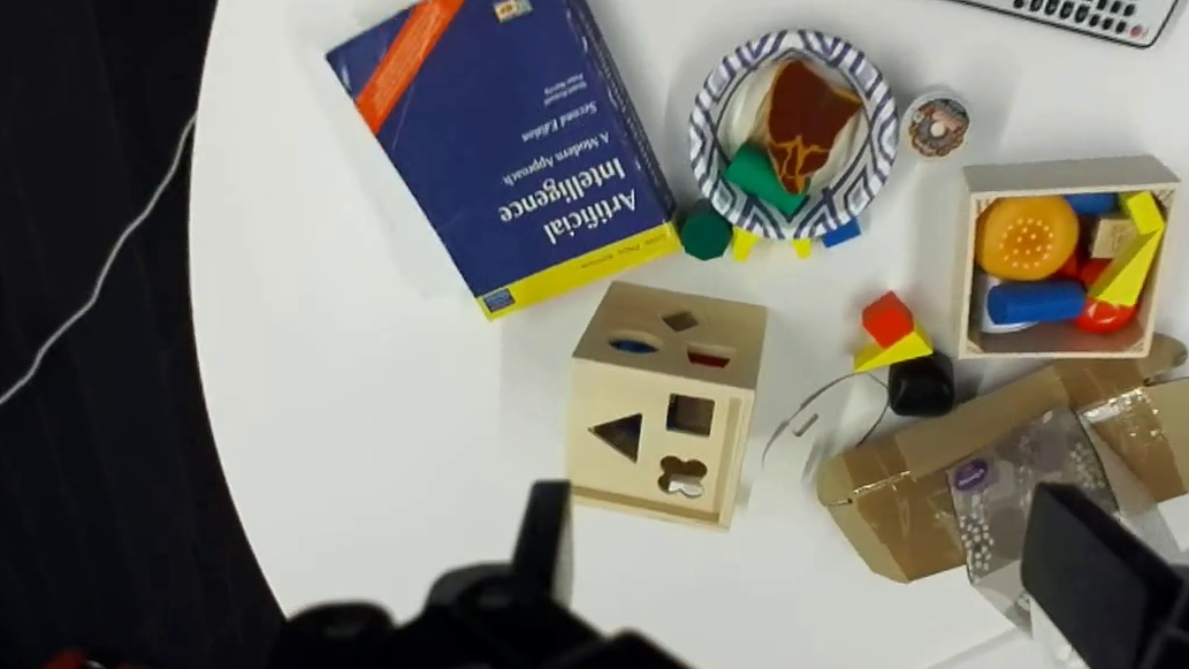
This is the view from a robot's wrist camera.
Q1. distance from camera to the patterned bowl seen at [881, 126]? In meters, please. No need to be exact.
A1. about 0.60 meters

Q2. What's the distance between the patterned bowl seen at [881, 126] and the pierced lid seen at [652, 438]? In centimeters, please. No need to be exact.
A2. about 28 centimeters

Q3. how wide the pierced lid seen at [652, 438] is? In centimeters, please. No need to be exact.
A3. about 14 centimeters

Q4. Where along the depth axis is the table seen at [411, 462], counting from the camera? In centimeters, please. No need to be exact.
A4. about 90 centimeters

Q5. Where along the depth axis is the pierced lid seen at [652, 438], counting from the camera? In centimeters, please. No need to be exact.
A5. about 67 centimeters

